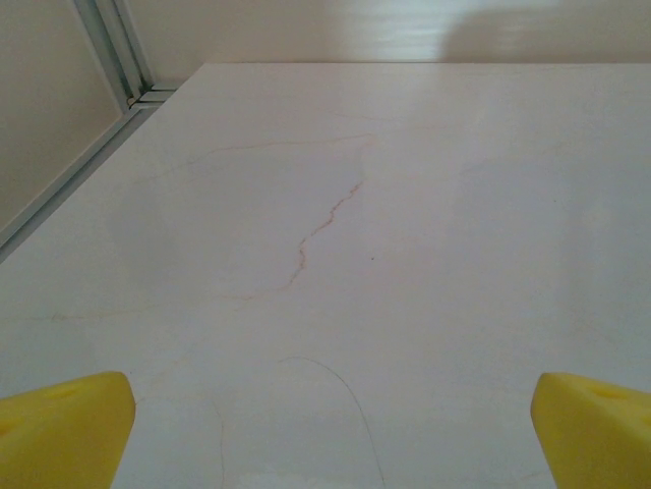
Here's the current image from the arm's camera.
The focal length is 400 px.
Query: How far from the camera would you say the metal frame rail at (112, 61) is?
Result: I'd estimate 44.5 centimetres.
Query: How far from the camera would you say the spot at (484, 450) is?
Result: I'd estimate 15.0 centimetres.
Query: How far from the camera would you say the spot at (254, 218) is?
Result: I'd estimate 25.7 centimetres.
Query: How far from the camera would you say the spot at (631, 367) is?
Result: I'd estimate 17.0 centimetres.
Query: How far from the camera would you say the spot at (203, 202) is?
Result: I'd estimate 27.3 centimetres.
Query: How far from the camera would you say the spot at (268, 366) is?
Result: I'd estimate 18.2 centimetres.
